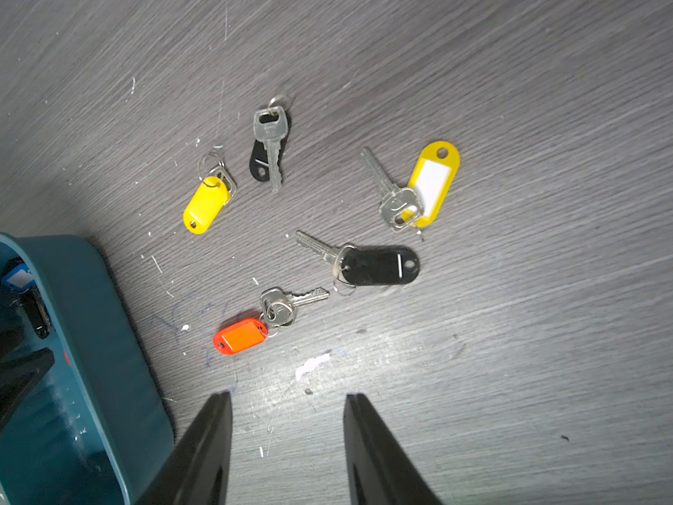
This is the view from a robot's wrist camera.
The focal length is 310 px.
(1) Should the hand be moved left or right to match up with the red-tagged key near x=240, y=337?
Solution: left
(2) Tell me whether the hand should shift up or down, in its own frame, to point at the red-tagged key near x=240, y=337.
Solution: down
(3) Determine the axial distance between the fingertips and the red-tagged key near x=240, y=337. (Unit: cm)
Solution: about 12.1 cm
